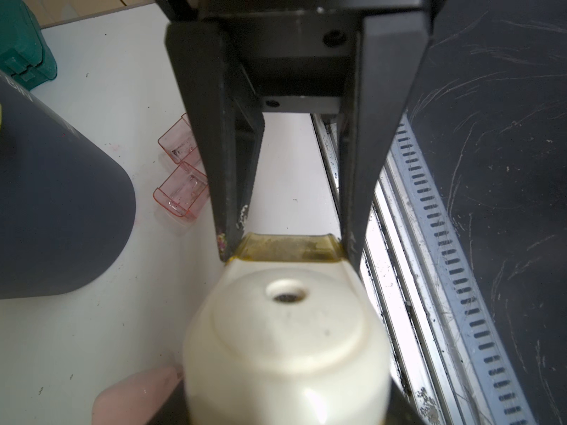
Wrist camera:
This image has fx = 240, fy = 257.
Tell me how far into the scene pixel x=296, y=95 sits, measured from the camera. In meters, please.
around 0.122 m

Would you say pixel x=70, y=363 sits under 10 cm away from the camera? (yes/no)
no

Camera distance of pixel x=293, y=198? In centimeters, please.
around 32.5 cm

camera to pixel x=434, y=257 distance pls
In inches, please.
around 11.3 in

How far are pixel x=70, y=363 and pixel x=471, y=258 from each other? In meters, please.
around 0.493 m

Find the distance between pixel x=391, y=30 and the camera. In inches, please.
around 2.9 in

